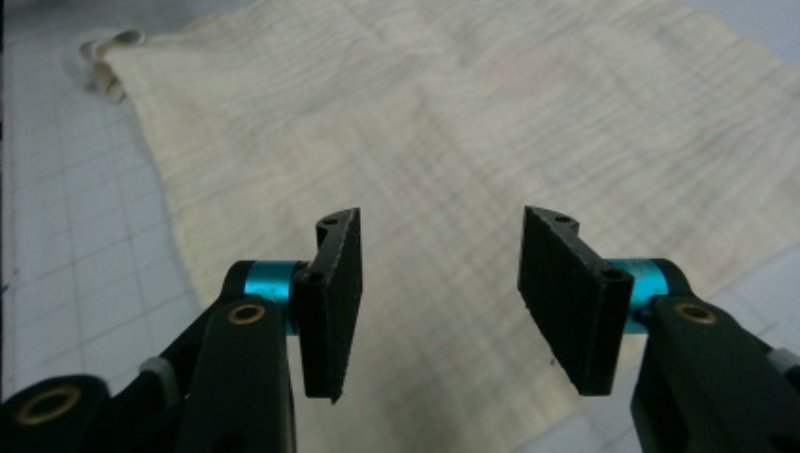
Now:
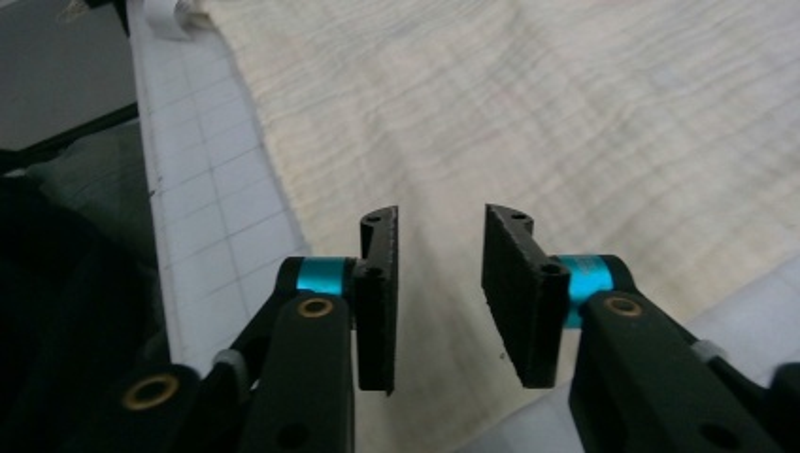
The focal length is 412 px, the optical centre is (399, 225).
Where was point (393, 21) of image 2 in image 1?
[307, 97]
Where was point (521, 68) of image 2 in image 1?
[427, 157]
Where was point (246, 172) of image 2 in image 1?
[151, 268]
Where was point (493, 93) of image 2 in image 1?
[400, 184]
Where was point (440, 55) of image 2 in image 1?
[352, 139]
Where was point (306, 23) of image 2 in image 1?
[220, 93]
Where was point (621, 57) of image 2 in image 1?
[517, 149]
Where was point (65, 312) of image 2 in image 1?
out of view
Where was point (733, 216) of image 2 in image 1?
hidden
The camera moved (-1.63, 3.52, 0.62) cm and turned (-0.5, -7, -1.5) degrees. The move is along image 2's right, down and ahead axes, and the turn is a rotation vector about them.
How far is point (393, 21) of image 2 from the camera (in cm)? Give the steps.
Match in image 1: (307, 97)
Lens distortion: small
Without the rotation = (307, 97) rotated by (0.5, 7, 1.5) degrees = (362, 94)
Shift in y = 94 - 21 = 73 px
Pixels from centre = 94 - 225 = -131 px
Depth = (focal length * move down - pixels from centre * move ahead) / shift = (412 * 3.52 - (-131) * 0.62) / 73 = (1450.24 - (-81.22)) / 73 = 1531.46 / 73 = 21.0 cm
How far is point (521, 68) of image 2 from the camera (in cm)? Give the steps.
Match in image 1: (427, 157)
Lens distortion: small
Without the rotation = (427, 157) rotated by (0.5, 7, 1.5) degrees = (480, 154)
Shift in y = 154 - 68 = 86 px
Pixels from centre = 154 - 225 = -71 px
Depth = (focal length * move down - pixels from centre * move ahead) / shift = (412 * 3.52 - (-71) * 0.62) / 86 = (1450.24 - (-44.02)) / 86 = 1494.26 / 86 = 17.4 cm
